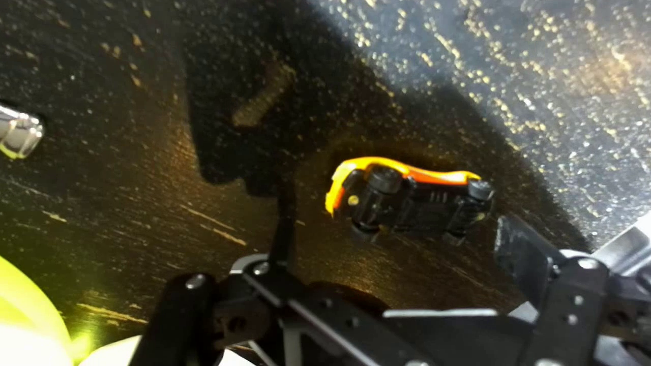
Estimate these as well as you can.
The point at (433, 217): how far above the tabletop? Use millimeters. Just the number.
18
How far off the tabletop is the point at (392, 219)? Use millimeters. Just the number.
19
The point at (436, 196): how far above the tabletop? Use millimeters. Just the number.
18
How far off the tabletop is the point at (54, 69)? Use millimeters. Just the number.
0
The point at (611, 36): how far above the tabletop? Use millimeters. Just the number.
0
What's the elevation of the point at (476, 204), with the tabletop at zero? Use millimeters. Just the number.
18
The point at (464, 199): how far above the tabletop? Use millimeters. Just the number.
18
